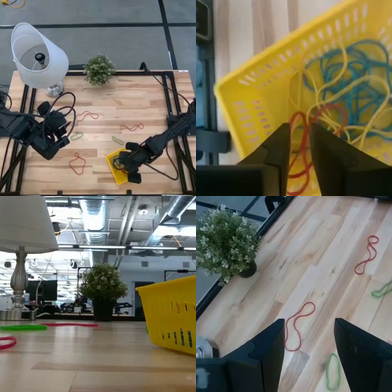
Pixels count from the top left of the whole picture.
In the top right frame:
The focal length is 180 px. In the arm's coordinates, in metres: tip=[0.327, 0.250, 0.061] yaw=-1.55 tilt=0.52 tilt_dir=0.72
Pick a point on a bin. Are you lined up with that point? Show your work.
Bin: pixel (250, 114)
Where the gripper would land: (317, 120)
Error right in the image ≈ -0.059 m
Error up in the image ≈ 0.007 m
Image right, in the arm's axes = (cos(yaw), sin(yaw)) = (cos(-1.55), sin(-1.55)) = (0.021, -1.000)
Image up, in the arm's axes = (-sin(yaw), cos(yaw)) = (1.000, 0.021)
Move = error right × image right + error up × image up = -0.059 × (0.021, -1.000) + 0.007 × (1.000, 0.021) = (0.006, 0.059) m
Target = tip + move = (0.327, 0.250) + (0.006, 0.059) = (0.333, 0.309) m
Distance to move = √(0.006² + 0.059²) = 0.059 m
Lined up (within 0.02 m)? 0.059 ≥ 0.02, so no
